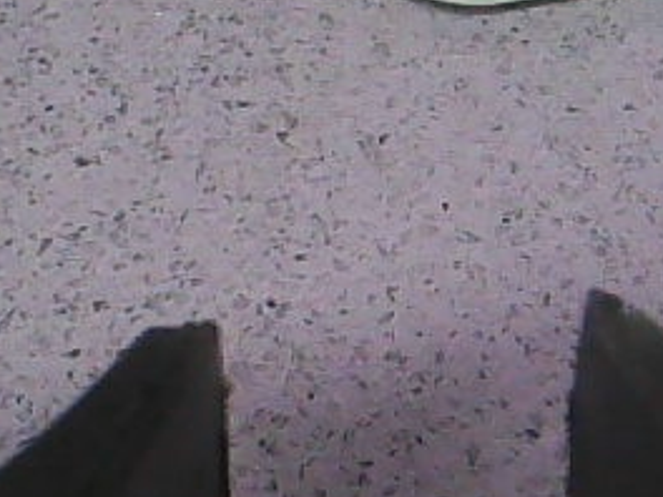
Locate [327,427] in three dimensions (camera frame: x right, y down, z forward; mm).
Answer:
(-1, 36, 255)

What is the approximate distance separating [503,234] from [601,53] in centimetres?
5.4

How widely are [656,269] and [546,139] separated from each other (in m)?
0.039

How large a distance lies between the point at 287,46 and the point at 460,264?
6.7 centimetres

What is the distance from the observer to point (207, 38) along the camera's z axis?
0.288 m

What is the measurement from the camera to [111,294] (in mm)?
265

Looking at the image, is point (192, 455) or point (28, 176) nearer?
point (192, 455)

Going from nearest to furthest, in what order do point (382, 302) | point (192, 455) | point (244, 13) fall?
point (192, 455) → point (382, 302) → point (244, 13)

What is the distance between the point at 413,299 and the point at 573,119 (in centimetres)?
5.9

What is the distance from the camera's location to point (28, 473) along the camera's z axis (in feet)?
0.297

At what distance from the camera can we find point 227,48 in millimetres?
287

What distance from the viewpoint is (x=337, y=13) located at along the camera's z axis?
0.292 m

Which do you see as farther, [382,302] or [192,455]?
[382,302]

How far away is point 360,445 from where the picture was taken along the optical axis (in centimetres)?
25.4

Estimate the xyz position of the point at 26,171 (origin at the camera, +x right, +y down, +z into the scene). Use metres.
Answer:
(-0.067, -0.017, 0.275)

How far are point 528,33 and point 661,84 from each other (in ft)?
0.111

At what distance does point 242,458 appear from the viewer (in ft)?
0.828

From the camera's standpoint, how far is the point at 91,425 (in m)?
0.098

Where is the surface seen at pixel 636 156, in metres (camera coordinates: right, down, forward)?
(0.070, -0.021, 0.279)

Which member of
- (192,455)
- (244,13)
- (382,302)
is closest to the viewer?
(192,455)

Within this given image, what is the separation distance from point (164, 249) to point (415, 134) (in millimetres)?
62

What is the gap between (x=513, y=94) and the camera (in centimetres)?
28.5

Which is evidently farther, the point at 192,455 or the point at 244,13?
the point at 244,13
